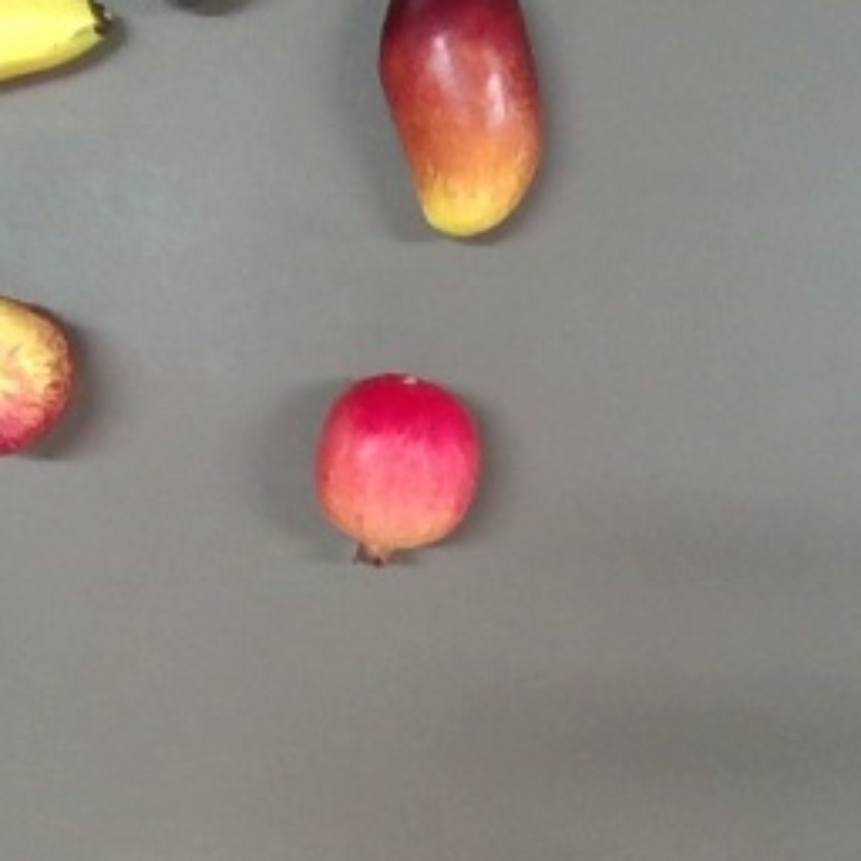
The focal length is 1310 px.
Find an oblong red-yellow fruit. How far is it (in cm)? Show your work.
Pixel: (455, 52)
Opposite edges: (387, 105), (534, 69)
Apparent size = √((534 - 387)² + (105 - 69)²) = 151 px
True size ≈ 6.5 cm
Distance = focal length × true size / apparent size = 1310 × 6.5 / 151 = 56.4 cm
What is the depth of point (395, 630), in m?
0.651
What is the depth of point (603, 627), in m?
0.651
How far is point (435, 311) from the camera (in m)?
0.623
